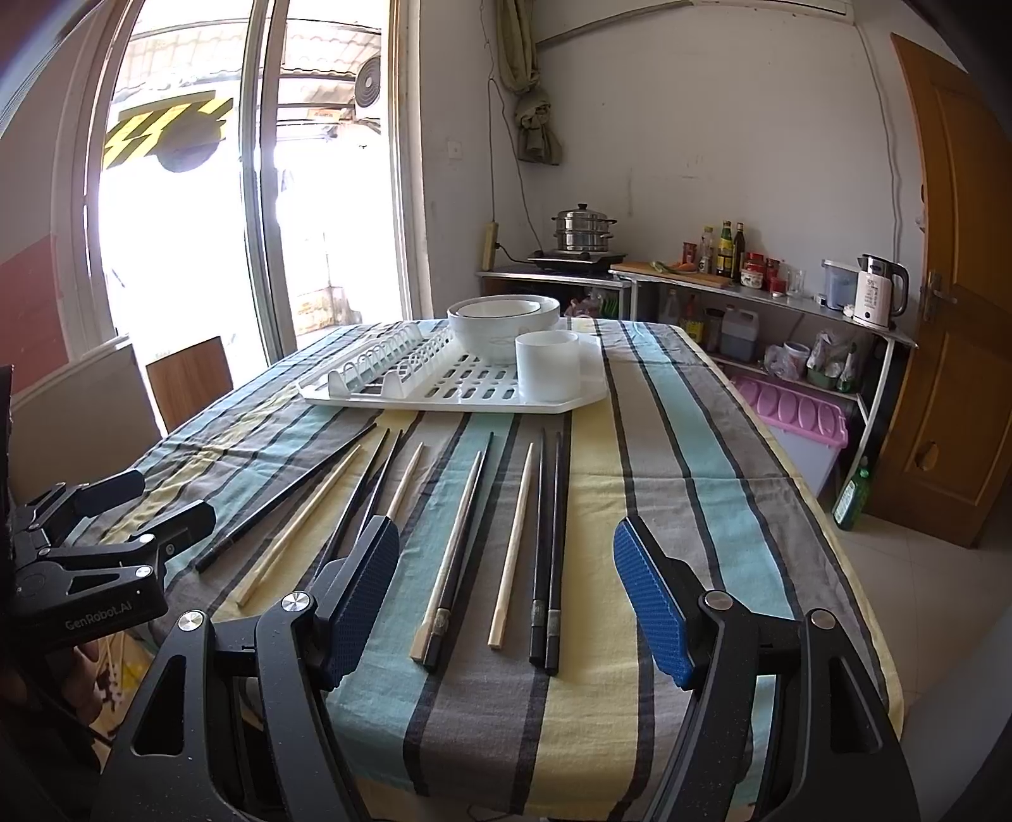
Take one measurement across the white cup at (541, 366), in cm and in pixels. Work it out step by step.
Real size: about 6.4 cm
Opposite edges: (517, 368), (579, 365)
Size in pixels = sqrt((579 - 517)^2 + (368 - 365)^2) = 62 px
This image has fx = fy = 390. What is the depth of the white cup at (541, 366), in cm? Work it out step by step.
Distance from the camera = focal length * real size / size in pixels = 390 * 6.4 / 62 = 40.3 cm
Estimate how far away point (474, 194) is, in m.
1.54
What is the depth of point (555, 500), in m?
0.28
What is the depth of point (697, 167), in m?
1.31
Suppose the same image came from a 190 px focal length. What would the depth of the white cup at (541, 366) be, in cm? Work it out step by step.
Distance from the camera = focal length * real size / size in pixels = 190 * 6.4 / 62 = 19.6 cm
